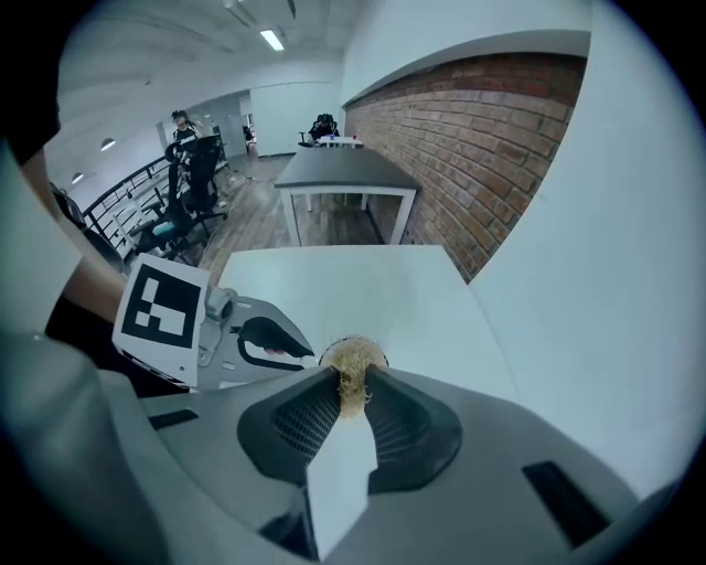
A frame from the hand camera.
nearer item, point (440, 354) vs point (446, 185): point (440, 354)
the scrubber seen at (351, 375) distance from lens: 102 mm
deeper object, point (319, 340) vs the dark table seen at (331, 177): the dark table seen at (331, 177)
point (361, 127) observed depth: 1942 mm
